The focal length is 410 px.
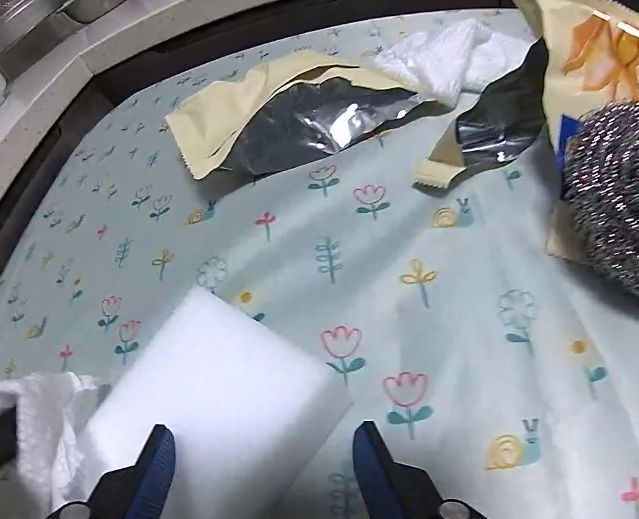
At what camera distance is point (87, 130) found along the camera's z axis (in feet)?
1.417

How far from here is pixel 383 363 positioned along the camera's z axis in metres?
0.140

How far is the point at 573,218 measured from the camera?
0.136 m

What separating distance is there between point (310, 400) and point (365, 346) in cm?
3.9

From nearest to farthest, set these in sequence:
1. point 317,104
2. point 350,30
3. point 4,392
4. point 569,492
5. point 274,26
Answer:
point 569,492, point 4,392, point 317,104, point 350,30, point 274,26

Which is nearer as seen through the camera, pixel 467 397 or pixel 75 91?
pixel 467 397

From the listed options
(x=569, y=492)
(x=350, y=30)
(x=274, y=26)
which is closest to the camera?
(x=569, y=492)

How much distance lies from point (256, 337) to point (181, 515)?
0.061 metres

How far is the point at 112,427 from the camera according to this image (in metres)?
0.118

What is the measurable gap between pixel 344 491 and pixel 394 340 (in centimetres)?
5.6

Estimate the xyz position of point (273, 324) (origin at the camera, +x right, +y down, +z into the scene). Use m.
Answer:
(-0.019, 0.026, 0.163)

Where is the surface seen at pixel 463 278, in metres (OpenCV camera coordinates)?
(0.056, 0.006, 0.152)

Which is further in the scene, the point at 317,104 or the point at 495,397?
the point at 317,104

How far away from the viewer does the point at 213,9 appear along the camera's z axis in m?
0.383

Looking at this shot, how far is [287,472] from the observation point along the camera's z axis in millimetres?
116

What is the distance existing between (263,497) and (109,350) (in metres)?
0.119

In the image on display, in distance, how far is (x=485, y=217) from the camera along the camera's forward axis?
166 millimetres

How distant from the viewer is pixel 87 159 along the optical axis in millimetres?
356

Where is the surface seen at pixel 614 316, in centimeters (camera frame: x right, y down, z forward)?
(11.2, 1.5, 12.3)

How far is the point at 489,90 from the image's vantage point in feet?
0.518

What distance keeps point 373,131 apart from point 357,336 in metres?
0.126

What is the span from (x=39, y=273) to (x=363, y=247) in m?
0.245

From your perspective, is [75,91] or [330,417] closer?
[330,417]
